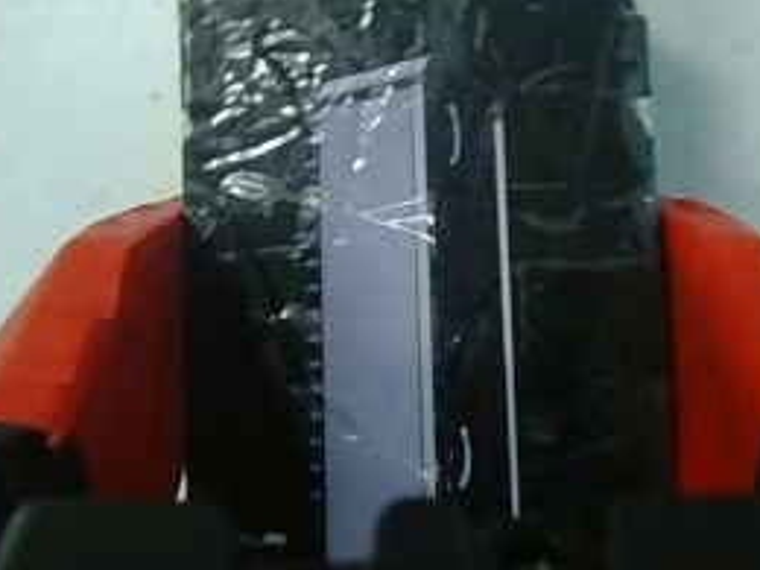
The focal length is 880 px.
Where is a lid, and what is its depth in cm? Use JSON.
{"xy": [416, 130], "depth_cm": 10.6}
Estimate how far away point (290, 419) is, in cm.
10.5
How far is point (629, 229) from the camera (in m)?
0.102
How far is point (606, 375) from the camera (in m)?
0.101
